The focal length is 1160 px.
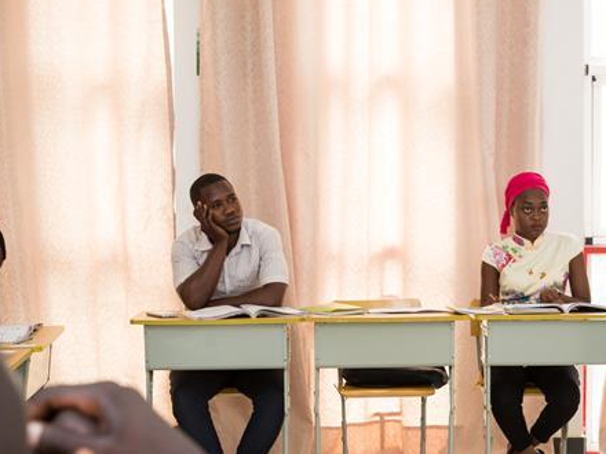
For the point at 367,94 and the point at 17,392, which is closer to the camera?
the point at 17,392

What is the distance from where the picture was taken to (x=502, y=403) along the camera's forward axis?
14.6 feet

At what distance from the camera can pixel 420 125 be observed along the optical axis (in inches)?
203

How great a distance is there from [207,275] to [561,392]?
145 centimetres

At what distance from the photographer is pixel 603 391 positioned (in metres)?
5.10

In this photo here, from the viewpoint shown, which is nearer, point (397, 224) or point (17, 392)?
point (17, 392)

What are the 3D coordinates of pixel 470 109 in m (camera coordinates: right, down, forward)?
(0.74, -0.53, 5.12)

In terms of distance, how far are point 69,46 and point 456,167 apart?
1.77 m

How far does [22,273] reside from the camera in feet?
16.8

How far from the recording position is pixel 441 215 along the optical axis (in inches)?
202

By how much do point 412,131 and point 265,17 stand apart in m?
0.81

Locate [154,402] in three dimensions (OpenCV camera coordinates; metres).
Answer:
(-0.64, 0.77, 5.12)

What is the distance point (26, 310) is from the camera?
514 cm

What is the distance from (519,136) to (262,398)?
1678mm

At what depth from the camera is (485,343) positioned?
4189mm

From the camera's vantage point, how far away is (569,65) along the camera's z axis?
519cm

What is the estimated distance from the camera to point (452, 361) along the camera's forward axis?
4.15 meters

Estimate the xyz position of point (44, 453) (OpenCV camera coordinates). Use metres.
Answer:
(-0.15, 0.14, 0.71)

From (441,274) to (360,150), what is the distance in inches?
26.0

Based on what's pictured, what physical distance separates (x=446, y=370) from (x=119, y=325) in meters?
1.51

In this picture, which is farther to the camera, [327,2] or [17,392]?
[327,2]
